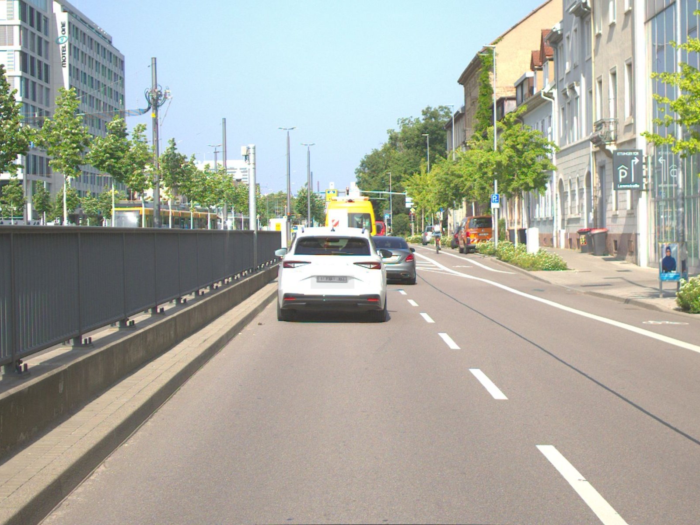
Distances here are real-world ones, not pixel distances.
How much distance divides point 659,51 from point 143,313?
4392 cm

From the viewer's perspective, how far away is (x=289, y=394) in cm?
1374

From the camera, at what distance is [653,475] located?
9.24 m

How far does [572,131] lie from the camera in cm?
7943

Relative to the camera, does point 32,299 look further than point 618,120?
No

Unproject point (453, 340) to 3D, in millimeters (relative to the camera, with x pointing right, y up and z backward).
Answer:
(1428, -1070, -20808)

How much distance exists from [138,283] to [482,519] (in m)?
7.91

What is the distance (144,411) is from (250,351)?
7.36 metres

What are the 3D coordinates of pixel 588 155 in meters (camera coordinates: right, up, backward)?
(11.65, 5.22, -73.09)

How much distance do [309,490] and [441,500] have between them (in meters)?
0.79

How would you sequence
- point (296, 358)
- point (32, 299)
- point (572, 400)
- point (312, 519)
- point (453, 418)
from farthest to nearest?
point (296, 358), point (572, 400), point (453, 418), point (32, 299), point (312, 519)

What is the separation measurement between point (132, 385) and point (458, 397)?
293cm

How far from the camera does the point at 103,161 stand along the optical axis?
162 ft

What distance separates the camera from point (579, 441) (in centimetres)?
1083

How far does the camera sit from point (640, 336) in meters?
22.0

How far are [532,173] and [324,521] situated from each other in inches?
2278

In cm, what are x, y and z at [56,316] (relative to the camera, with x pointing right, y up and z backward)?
(-216, -40, -1110)

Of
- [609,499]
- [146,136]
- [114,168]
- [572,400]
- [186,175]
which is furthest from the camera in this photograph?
[186,175]

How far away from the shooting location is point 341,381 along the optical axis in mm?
15055

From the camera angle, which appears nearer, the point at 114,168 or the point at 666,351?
the point at 666,351

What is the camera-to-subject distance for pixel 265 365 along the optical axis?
16.6 m

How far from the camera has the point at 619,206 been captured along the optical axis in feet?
216

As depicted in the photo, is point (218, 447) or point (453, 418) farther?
point (453, 418)
